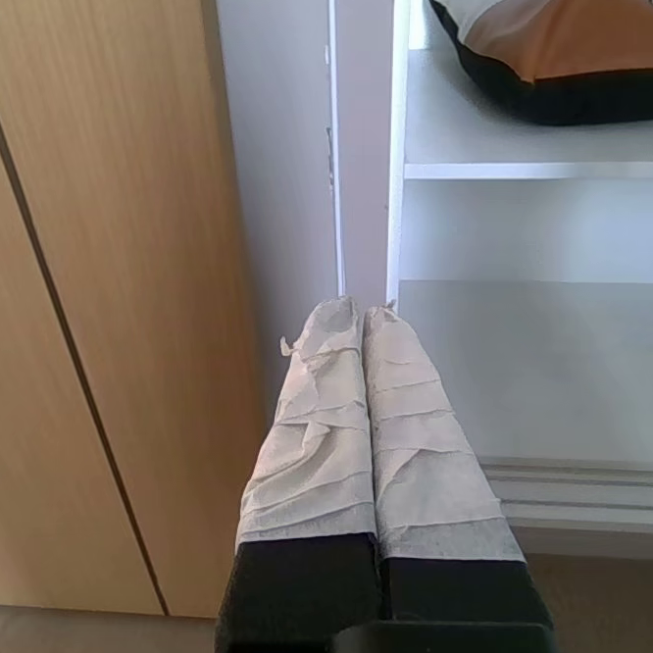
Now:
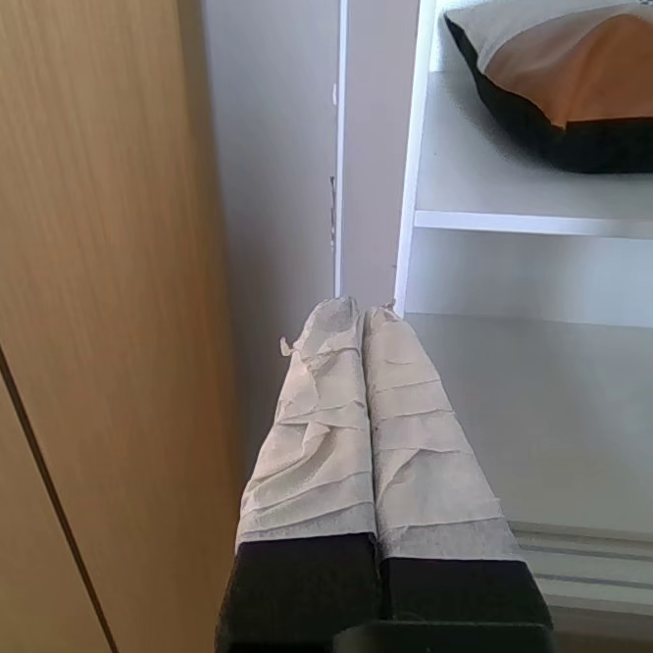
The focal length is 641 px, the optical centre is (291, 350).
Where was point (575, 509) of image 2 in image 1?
[568, 443]
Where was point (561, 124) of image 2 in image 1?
[530, 79]
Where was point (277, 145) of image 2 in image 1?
[279, 102]
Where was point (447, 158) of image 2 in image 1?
[433, 120]
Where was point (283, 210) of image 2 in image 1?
[287, 159]
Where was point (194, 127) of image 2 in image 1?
[212, 78]
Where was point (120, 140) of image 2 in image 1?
[152, 92]
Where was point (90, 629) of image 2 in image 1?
[131, 554]
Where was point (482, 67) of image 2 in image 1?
[462, 37]
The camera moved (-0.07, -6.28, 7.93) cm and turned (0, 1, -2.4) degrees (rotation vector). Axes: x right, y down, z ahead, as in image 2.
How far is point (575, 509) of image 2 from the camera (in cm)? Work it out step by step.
Match in image 1: (568, 443)
Lens distortion: small
Without the rotation = (568, 443) rotated by (0, -1, 2.4) degrees = (551, 454)
Parallax in y = 454 - 509 = -55 px
Pixels from centre = 454 - 350 = 104 px
Depth = (focal length * move down - pixels from centre * move ahead) / parallax = (641 * (-6.28) - 104 * 7.93) / (-55) = (-4025.48 - 824.72) / (-55) = -4850.2 / (-55) = 88.2 cm
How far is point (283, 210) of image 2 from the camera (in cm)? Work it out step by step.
Match in image 1: (287, 159)
Lens distortion: small
Without the rotation = (287, 159) rotated by (0, -1, 2.4) degrees = (284, 159)
Parallax in y = 159 - 210 = -51 px
Pixels from centre = 159 - 350 = -191 px
Depth = (focal length * move down - pixels from centre * move ahead) / parallax = (641 * (-6.28) - (-191) * 7.93) / (-51) = (-4025.48 - (-1514.63)) / (-51) = -2510.85 / (-51) = 49.2 cm
